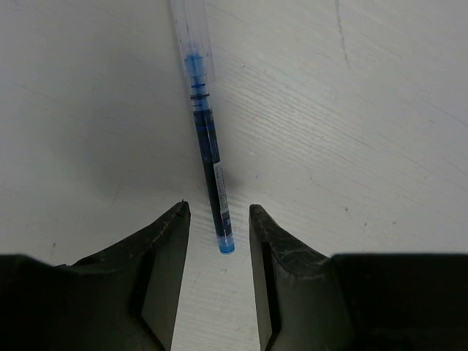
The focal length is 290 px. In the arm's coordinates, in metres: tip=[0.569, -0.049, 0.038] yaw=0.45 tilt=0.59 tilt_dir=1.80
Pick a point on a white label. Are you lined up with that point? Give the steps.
White label: pixel (218, 175)
Where the gripper would land: (215, 200)
Gap right in the picture ~ 0.002 m
Gap up in the picture ~ 0.015 m
Picture right, in the arm's axes = (cos(yaw), sin(yaw)) = (cos(0.45), sin(0.45)) = (0.900, 0.435)
Picture up, in the arm's axes = (-sin(yaw), cos(yaw)) = (-0.435, 0.900)
Move = gap right * picture right + gap up * picture up = 0.002 * (0.900, 0.435) + 0.015 * (-0.435, 0.900) = (-0.005, 0.014) m
Goal = tip + move = (0.569, -0.049) + (-0.005, 0.014) = (0.564, -0.035) m
Length of the move = sqrt((-0.005)**2 + 0.014**2) = 0.015 m
Lined up (within 0.02 m)? 0.015 < 0.02, so yes
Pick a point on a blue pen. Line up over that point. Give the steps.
Blue pen: pixel (208, 146)
Where the gripper would land: (215, 200)
Gap right in the picture ~ -0.004 m
Gap up in the picture ~ 0.032 m
Picture right, in the arm's axes = (cos(yaw), sin(yaw)) = (cos(0.45), sin(0.45)) = (0.900, 0.435)
Picture up, in the arm's axes = (-sin(yaw), cos(yaw)) = (-0.435, 0.900)
Move = gap right * picture right + gap up * picture up = -0.004 * (0.900, 0.435) + 0.032 * (-0.435, 0.900) = (-0.018, 0.027) m
Goal = tip + move = (0.569, -0.049) + (-0.018, 0.027) = (0.551, -0.022) m
Length of the move = sqrt((-0.018)**2 + 0.027**2) = 0.032 m
Lined up before moving (within 0.02 m)? 0.032 >= 0.02, so no
